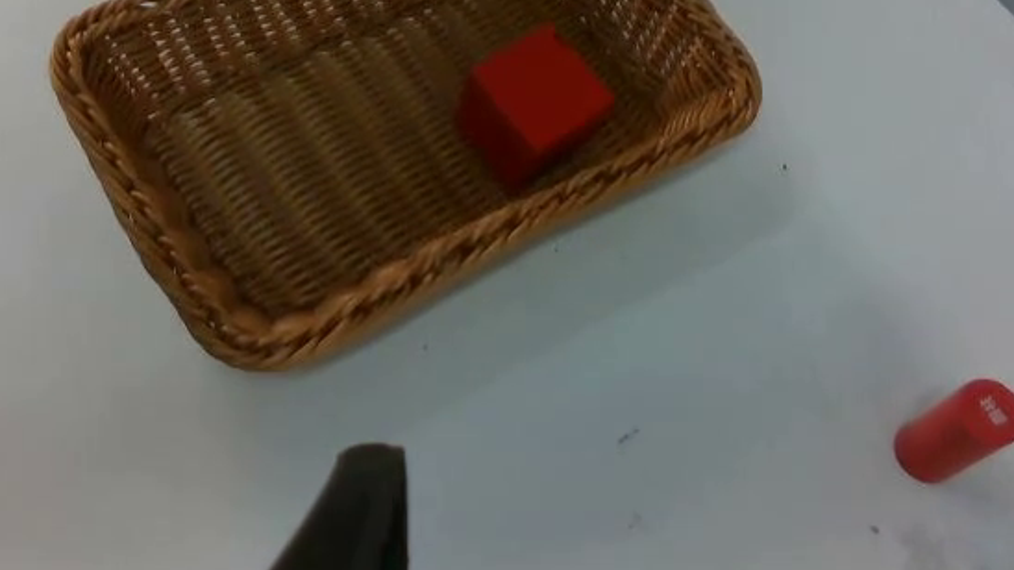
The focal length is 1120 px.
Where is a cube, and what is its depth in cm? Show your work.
Pixel: (533, 104)
Opposite edges: (476, 147), (583, 62)
Apparent span = sqrt((583 - 476)^2 + (147 - 62)^2) = 137 px
True span: about 6.5 cm
Distance from the camera = focal length * true span / apparent span = 1120 * 6.5 / 137 = 53.1 cm
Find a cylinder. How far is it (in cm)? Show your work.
Pixel: (959, 432)
Opposite edges: (941, 401), (976, 464)
Apparent span = sqrt((976 - 941)^2 + (464 - 401)^2) = 72 px
True span: about 2.9 cm
Distance from the camera = focal length * true span / apparent span = 1120 * 2.9 / 72 = 45.1 cm
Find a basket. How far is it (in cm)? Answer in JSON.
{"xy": [124, 137], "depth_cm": 49.7}
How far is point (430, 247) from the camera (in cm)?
48.2
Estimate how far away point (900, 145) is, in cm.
60.6
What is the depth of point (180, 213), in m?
0.50
